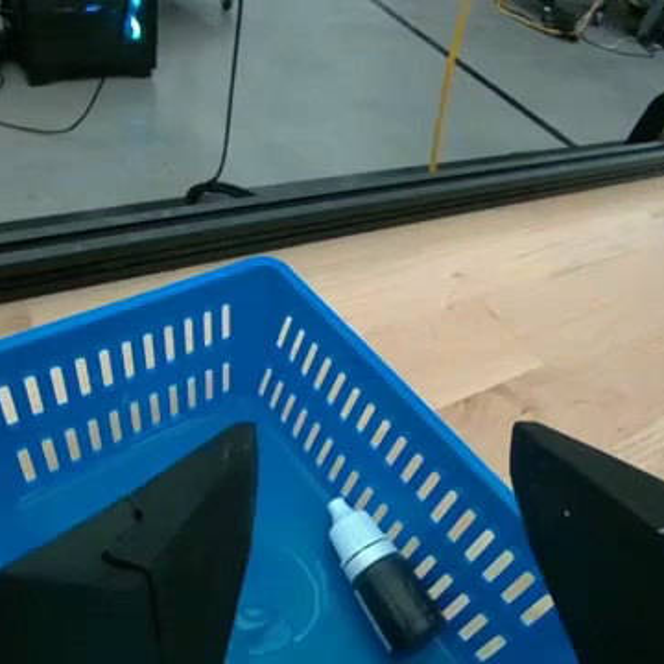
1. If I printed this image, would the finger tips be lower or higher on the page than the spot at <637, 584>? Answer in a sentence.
In the image, the finger tips appear higher than the spot at <637, 584>.
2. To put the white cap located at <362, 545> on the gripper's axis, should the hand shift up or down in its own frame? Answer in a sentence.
To aim directly at the white cap located at <362, 545>, the end effector must shift, in its own frame, down.
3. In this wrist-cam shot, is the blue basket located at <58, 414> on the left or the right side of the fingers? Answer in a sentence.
Measured against the claw, the blue basket located at <58, 414> lies left.
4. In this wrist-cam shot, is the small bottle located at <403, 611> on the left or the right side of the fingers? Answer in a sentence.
Measured against the claw, the small bottle located at <403, 611> lies right.
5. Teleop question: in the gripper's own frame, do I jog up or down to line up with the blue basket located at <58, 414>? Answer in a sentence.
To aim directly at the blue basket located at <58, 414>, the end effector must shift, in its own frame, down.
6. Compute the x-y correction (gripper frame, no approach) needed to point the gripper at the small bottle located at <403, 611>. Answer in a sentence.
The in-plane displacement from the gripper axis to the small bottle located at <403, 611> amounts to 0.011 m to the right and 0.075 m down.
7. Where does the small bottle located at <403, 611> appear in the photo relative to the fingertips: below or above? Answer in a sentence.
In the photo, the small bottle located at <403, 611> is below the fingertips.
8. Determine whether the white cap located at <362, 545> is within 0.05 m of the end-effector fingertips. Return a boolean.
false
